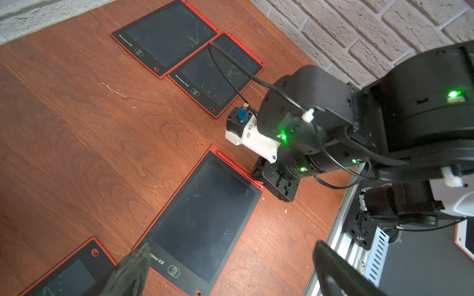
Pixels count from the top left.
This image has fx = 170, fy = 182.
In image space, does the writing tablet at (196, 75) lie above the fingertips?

Yes.

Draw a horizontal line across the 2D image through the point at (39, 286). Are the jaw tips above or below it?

In the 2D image, the jaw tips are above the point at (39, 286).

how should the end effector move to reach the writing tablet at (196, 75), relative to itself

In the end effector's own frame, reaching the writing tablet at (196, 75) takes a move of 8.6 cm to the left, 6.2 cm up and 35.4 cm forward.

